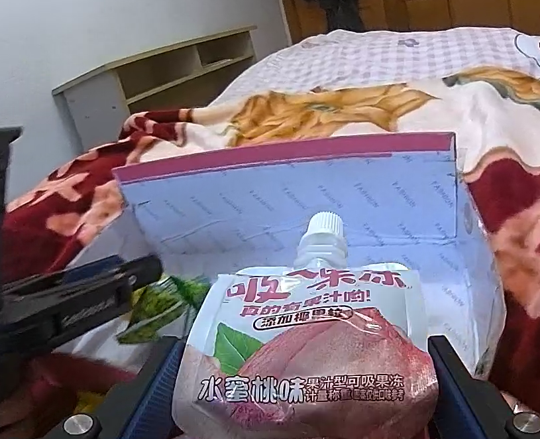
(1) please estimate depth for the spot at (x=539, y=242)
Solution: The camera is 23.9cm from the spot at (x=539, y=242).
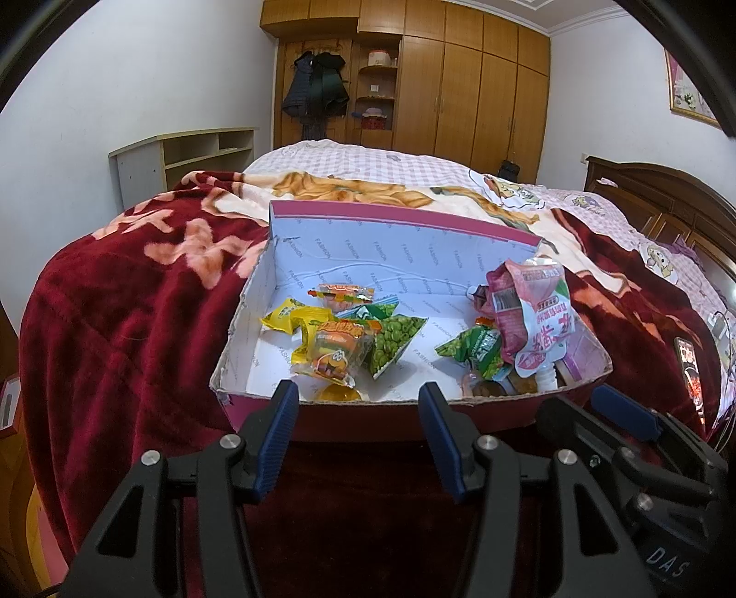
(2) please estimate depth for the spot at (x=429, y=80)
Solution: The camera is 193.9cm from the spot at (x=429, y=80).
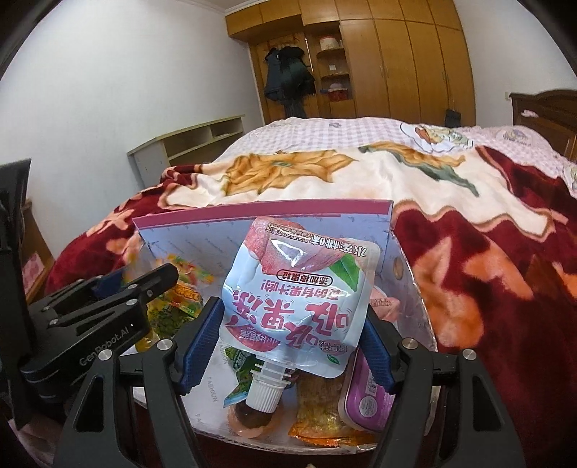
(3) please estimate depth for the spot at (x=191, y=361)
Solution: The camera is 6.8cm from the spot at (x=191, y=361).
